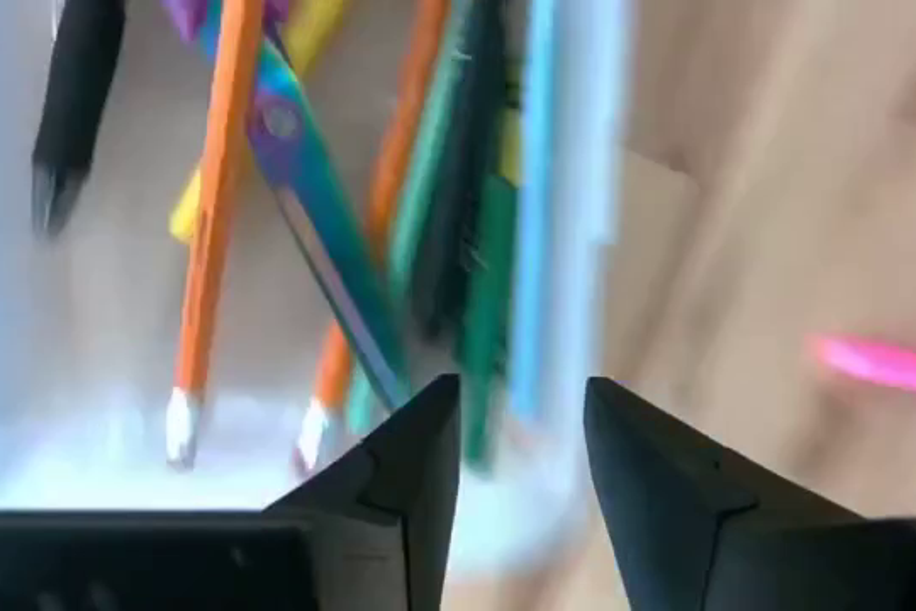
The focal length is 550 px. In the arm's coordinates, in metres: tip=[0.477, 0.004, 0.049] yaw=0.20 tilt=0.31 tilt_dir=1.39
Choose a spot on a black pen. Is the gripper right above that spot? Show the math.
Black pen: at (80, 85)
Going straight down, the gripper lands at: (508, 379)
Offset right in the image ≈ -0.095 m
Offset up in the image ≈ 0.069 m
Image right, in the arm's axes = (cos(yaw), sin(yaw)) = (cos(0.20), sin(0.20)) = (0.980, 0.199)
Image up, in the arm's axes = (-sin(yaw), cos(yaw)) = (-0.199, 0.980)
Move = offset right * image right + offset up * image up = -0.095 * (0.980, 0.199) + 0.069 * (-0.199, 0.980) = (-0.107, 0.049) m
Goal = tip + move = (0.477, 0.004) + (-0.107, 0.049) = (0.370, 0.053) m
Length of the move = sqrt((-0.107)^2 + 0.049^2) = 0.118 m
Lined up (within 0.02 m)? 0.118 >= 0.02, so no
